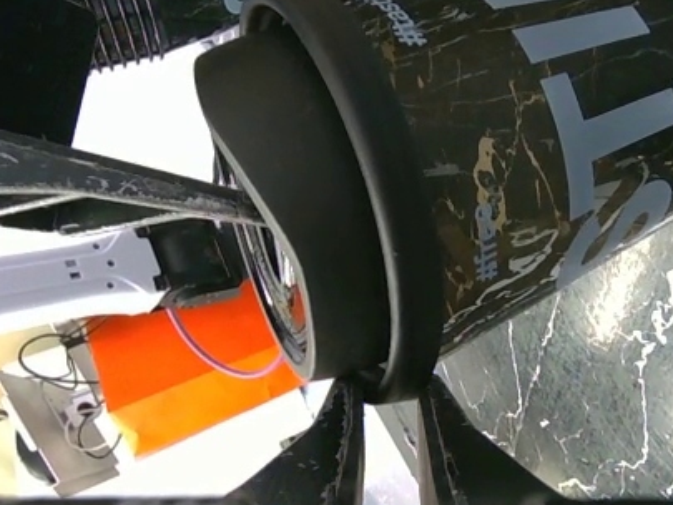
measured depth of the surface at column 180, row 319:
902 mm.
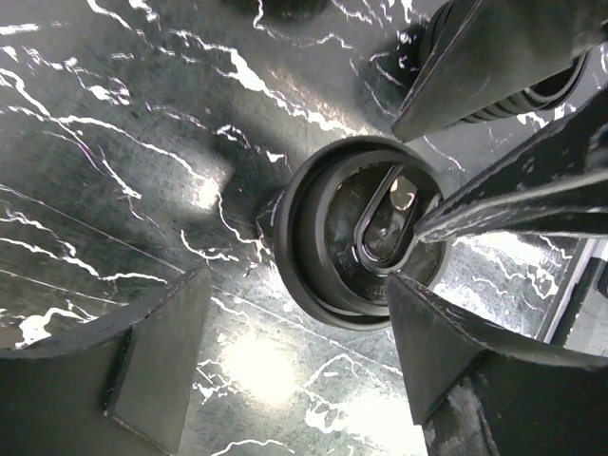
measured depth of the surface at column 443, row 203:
131 mm.
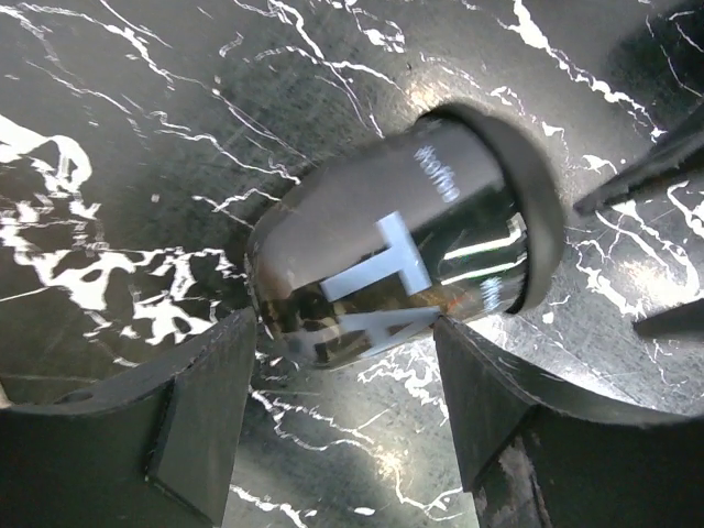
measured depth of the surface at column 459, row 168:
136 mm.
